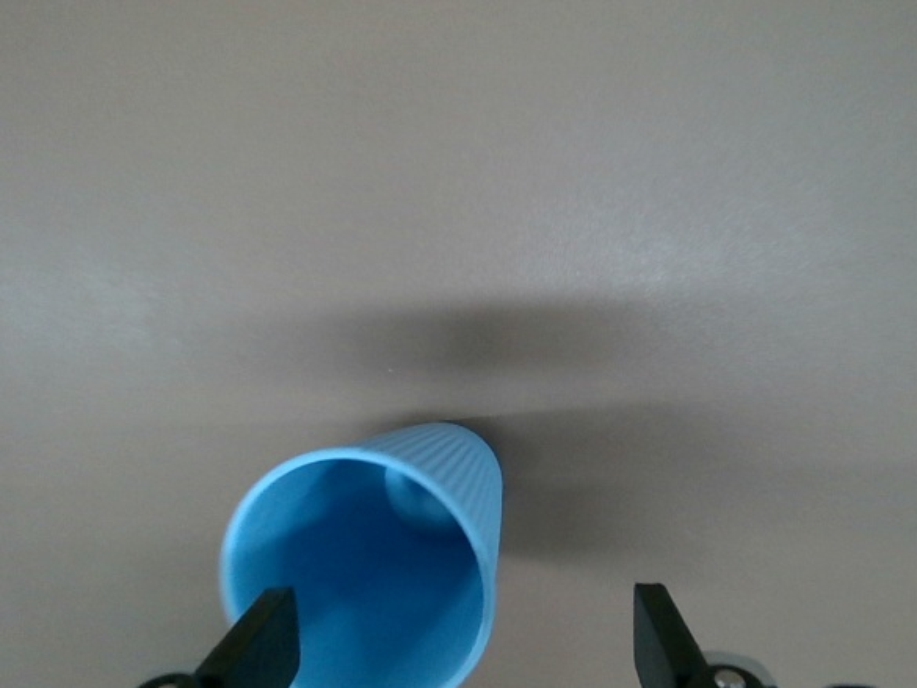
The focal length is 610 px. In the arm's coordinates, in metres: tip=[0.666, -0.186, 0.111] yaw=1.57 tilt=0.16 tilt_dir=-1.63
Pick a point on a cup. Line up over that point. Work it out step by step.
Cup: pixel (361, 582)
Where the gripper would land: (499, 525)
Gap right in the image ~ -0.054 m
Gap up in the image ~ -0.024 m
Image right, in the arm's axes = (cos(yaw), sin(yaw)) = (cos(1.57), sin(1.57)) = (0.001, 1.000)
Image up, in the arm's axes = (-sin(yaw), cos(yaw)) = (-1.000, 0.001)
Move = gap right * image right + gap up * image up = -0.054 * (0.001, 1.000) + (-0.024) * (-1.000, 0.001) = (0.024, -0.054) m
New position = tip + move = (0.666, -0.186) + (0.024, -0.054) = (0.690, -0.240) m
Distance to move = sqrt(0.024**2 + (-0.054)**2) = 0.059 m
Lined up before the move (within 0.02 m)? 0.059 >= 0.02, so no
